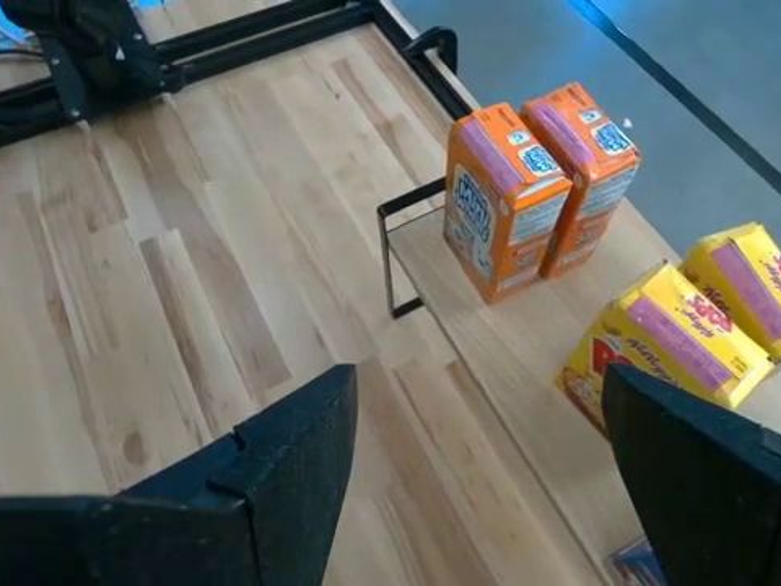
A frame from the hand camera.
Question: In the picture, is moving to the yellow cereal box at pixel (x=739, y=267) from the centre a move away from or towards the left edge?
Answer: away from

Question: Dragging the yellow cereal box at pixel (x=739, y=267) to the right in the image: away from the centre or toward the centre?
Answer: away from the centre

